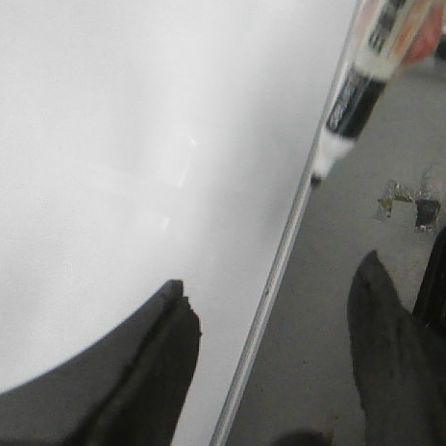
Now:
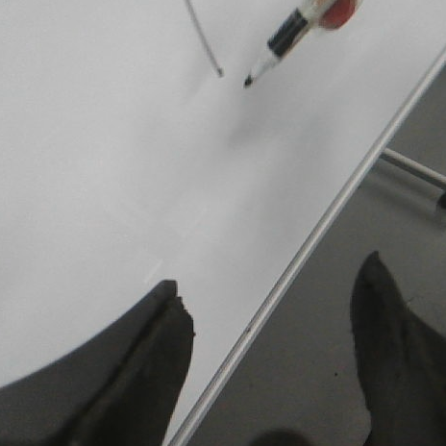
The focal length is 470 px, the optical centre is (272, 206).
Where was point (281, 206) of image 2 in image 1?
[261, 158]
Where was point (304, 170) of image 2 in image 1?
[275, 109]
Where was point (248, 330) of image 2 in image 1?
[266, 292]
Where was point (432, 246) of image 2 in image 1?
[438, 105]
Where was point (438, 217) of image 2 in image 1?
[440, 71]
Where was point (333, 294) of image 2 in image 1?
[349, 185]
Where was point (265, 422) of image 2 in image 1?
[317, 320]
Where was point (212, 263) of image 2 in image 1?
[207, 247]
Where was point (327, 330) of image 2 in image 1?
[352, 221]
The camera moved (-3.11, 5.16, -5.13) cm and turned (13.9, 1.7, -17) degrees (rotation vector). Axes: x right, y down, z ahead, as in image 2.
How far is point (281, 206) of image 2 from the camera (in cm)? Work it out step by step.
Same point in image 1: (261, 158)
Lens distortion: small
Without the rotation = (261, 158) rotated by (-13.9, -1.7, 17) degrees = (245, 268)
Disparity in y = 268 - 206 = 62 px
Pixels from centre = 268 - 206 = 62 px
Depth = (focal length × move down - pixels from centre × move ahead) / disparity = (470 × 5.16 - 62 × (-5.13)) / 62 = (2425.2 - (-318.06)) / 62 = 2743.26 / 62 = 44.2 cm
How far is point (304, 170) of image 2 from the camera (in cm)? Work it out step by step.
Same point in image 1: (275, 109)
Lens distortion: small
Without the rotation = (275, 109) rotated by (-13.9, -1.7, 17) degrees = (272, 226)
Disparity in y = 226 - 170 = 56 px
Pixels from centre = 226 - 206 = 20 px
Depth = (focal length × move down - pixels from centre × move ahead) / disparity = (470 × 5.16 - 20 × (-5.13)) / 56 = (2425.2 - (-102.6)) / 56 = 2527.8 / 56 = 45.1 cm
